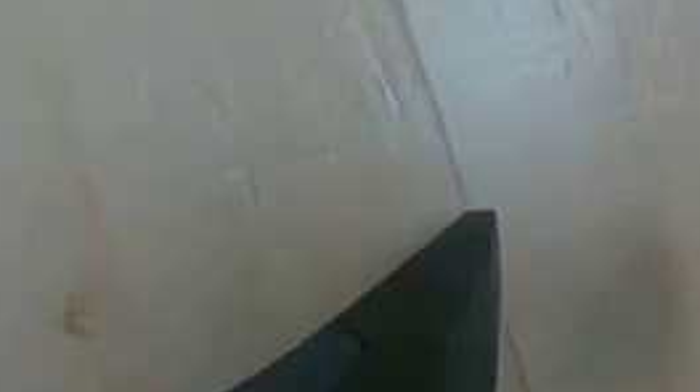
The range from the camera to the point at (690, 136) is 4.7 inches.
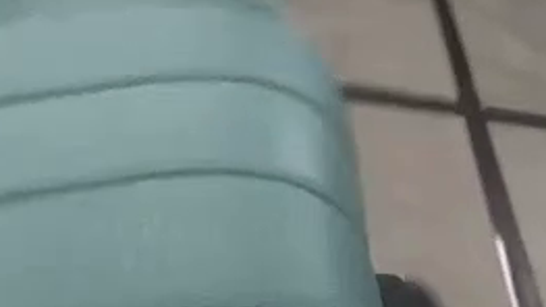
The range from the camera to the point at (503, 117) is 79.9 inches.
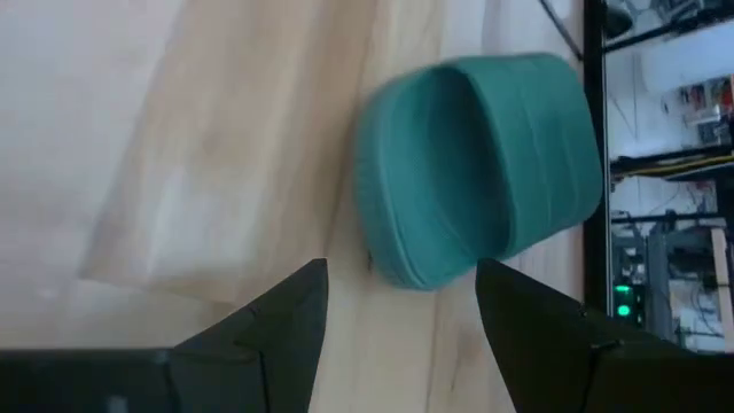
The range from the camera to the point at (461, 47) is 9.8 inches.
